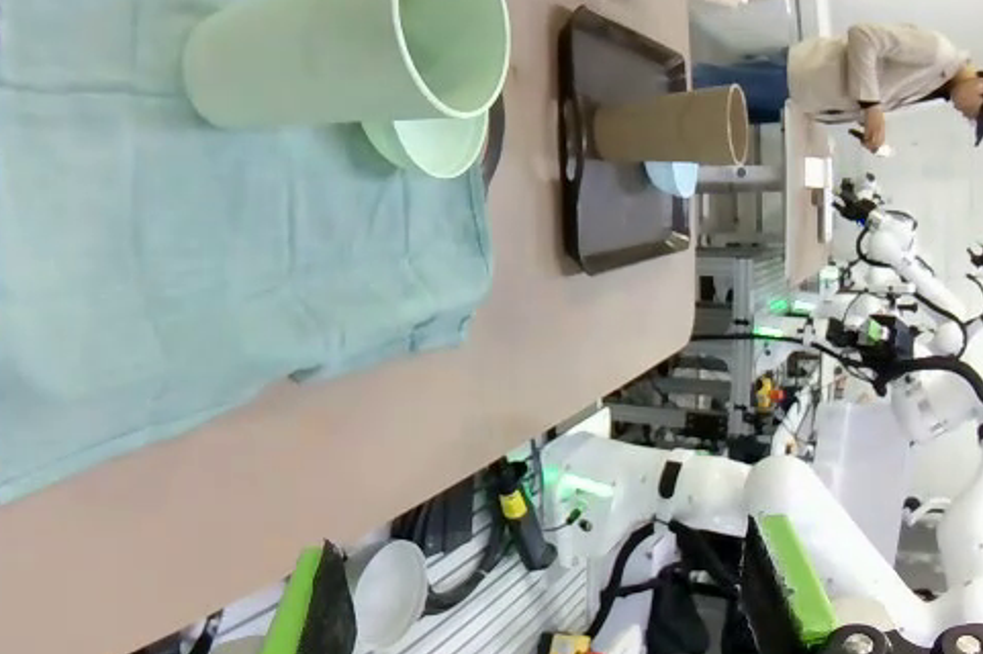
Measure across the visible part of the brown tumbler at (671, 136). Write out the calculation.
Real size ≈ 7.0 cm
Endpoints: (671, 95), (671, 160)
Size in pixels = 160 - 95 = 65 px
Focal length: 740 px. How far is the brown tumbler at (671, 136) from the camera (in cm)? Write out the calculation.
Distance = focal length * real size / size in pixels = 740 * 7.0 / 65 = 79.7 cm
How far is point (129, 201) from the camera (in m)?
0.346
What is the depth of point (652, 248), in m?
0.962
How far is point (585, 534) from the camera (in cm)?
108.8
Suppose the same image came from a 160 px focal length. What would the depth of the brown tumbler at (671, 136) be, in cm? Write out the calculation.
Distance = focal length * real size / size in pixels = 160 * 7.0 / 65 = 17.2 cm
